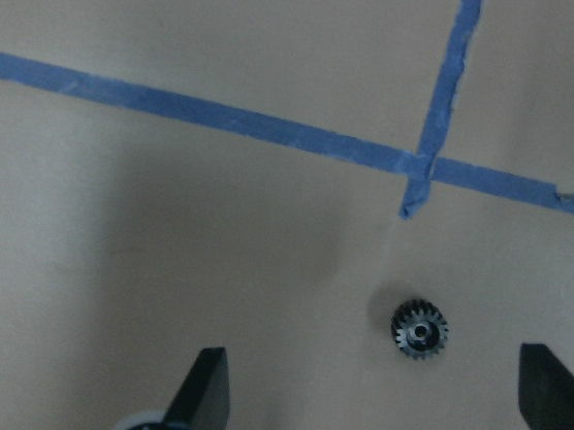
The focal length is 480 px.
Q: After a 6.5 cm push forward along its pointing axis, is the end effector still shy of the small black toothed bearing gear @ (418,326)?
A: No.
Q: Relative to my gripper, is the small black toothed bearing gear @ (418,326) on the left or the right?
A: Right.
